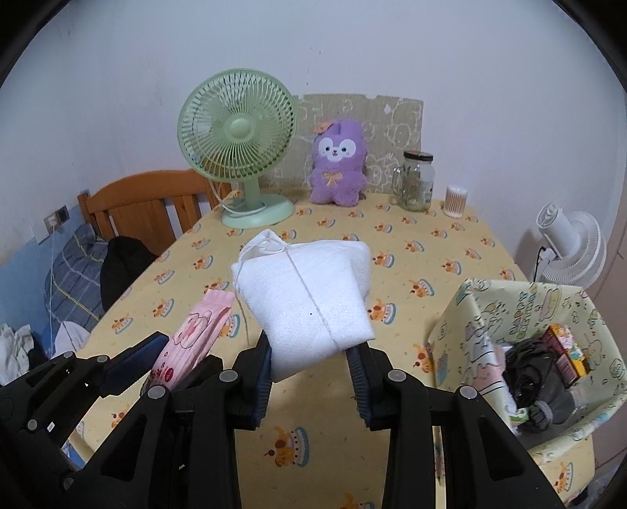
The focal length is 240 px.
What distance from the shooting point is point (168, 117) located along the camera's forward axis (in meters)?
0.57

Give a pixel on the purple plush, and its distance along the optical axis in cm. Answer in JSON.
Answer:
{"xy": [338, 168], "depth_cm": 51.8}

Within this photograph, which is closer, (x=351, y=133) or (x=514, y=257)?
(x=351, y=133)

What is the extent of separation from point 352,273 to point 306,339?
0.119 feet

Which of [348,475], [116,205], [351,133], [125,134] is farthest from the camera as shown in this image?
[116,205]

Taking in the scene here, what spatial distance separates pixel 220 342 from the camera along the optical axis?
25.8 centimetres

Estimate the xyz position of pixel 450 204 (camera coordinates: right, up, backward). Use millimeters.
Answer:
(336, 160, -502)

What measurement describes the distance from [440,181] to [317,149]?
35.5 centimetres

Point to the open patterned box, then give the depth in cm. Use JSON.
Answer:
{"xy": [463, 313], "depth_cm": 15.8}

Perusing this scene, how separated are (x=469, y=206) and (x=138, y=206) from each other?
45.49 inches

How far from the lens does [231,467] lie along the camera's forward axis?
4.2cm

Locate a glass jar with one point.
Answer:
[415, 180]

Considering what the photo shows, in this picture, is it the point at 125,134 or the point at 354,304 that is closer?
the point at 354,304

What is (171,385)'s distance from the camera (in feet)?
0.32

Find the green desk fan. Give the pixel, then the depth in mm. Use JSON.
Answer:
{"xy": [239, 144], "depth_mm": 356}

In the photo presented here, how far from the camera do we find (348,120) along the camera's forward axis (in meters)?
0.52

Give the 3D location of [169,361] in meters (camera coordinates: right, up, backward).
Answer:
(-0.078, -0.050, -0.109)

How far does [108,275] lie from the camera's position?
595mm

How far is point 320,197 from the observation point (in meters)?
0.56

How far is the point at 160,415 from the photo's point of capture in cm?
5.2

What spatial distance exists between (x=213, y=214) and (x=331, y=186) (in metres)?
0.30
